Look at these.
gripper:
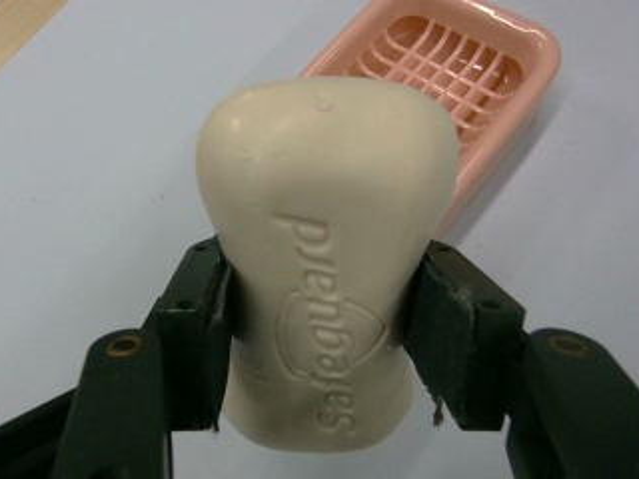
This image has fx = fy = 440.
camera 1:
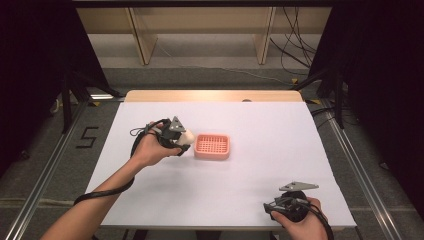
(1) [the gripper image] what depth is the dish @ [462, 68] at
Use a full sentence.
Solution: The distance between the camera and the dish @ [462, 68] comes out to 197 mm.
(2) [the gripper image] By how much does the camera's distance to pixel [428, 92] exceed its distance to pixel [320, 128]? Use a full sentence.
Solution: From the camera, pixel [428, 92] is more distant than pixel [320, 128] by 123 mm.
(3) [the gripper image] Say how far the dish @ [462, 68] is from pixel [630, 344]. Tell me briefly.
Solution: The distance from the dish @ [462, 68] to pixel [630, 344] is 129 mm.
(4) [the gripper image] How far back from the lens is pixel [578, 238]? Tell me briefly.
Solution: The range from the camera to pixel [578, 238] is 188 mm.
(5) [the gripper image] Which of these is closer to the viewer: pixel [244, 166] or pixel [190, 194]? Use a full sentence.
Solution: Between pixel [244, 166] and pixel [190, 194], the one that comes first in depth is pixel [244, 166].
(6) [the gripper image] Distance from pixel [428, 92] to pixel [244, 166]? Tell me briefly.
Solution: Pixel [244, 166] and pixel [428, 92] sit about 146 mm from each other.
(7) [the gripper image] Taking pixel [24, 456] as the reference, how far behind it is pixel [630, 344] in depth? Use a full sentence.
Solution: From the camera, pixel [630, 344] is more distant than pixel [24, 456] by 114 mm.
